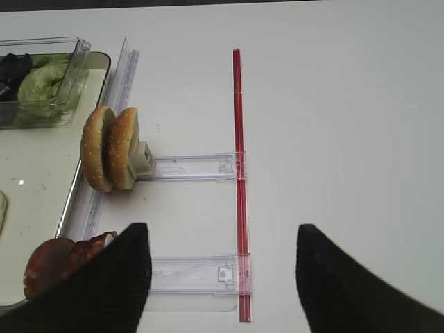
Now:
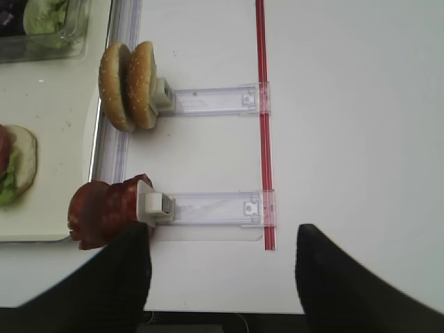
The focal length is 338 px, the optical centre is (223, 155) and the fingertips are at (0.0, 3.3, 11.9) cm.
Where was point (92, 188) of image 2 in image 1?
[56, 244]
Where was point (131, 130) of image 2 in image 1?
[107, 190]
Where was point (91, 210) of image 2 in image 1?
[52, 265]
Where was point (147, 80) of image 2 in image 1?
[128, 137]
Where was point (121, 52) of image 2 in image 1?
[106, 114]
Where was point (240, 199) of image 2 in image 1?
[214, 264]
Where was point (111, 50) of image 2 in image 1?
[97, 110]
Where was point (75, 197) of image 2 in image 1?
[37, 251]
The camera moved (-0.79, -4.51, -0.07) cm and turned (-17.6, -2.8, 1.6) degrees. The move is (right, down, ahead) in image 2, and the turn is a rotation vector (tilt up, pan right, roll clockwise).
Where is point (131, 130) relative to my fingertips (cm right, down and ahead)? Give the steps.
Same point in image 1: (107, 190)
Lens distortion: small
Without the rotation = (107, 190) rotated by (17.6, 2.8, -1.6) degrees = (123, 88)
Disparity in y = 88 - 130 = -42 px
Pixels from centre = 88 - 155 = -67 px
Depth = (focal length × move down - pixels from centre × move ahead) / disparity = (338 × (-4.51) - (-67) × (-0.07)) / (-42) = (-1524.38 - 4.69) / (-42) = -1529.07 / (-42) = 36.4 cm
Right of the camera = (x - centre x) × depth / focal length = (131 - 223) × 36.4 / 338 = -9.9 cm
Down from the camera = (y - centre y) × depth / focal length = (130 - 155) × 36.4 / 338 = -2.7 cm
Offset = (right, down, depth) - fingertips = (-9.9, -2.7, 36.4) - (0.0, 3.3, 11.9) = (-9.9, -6.0, 24.5) cm
Would the fingertips close on that exact spot? no
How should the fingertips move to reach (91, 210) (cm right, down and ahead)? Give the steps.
Same point in image 1: (52, 265)
Lens distortion: small
Without the rotation = (52, 265) rotated by (17.6, 2.8, -1.6) degrees = (82, 160)
Disparity in y = 160 - 210 = -50 px
Pixels from centre = 160 - 155 = 5 px
Depth = (focal length × move down - pixels from centre × move ahead) / disparity = (338 × (-4.51) - 5 × (-0.07)) / (-50) = (-1524.38 - (-0.35)) / (-50) = -1524.03 / (-50) = 30.5 cm
Right of the camera = (x - centre x) × depth / focal length = (91 - 223) × 30.5 / 338 = -11.9 cm
Down from the camera = (y - centre y) × depth / focal length = (210 - 155) × 30.5 / 338 = 5.0 cm
Offset = (right, down, depth) - fingertips = (-11.9, 5.0, 30.5) - (0.0, 3.3, 11.9) = (-11.9, 1.7, 18.6) cm
Would the fingertips close on that exact spot? no
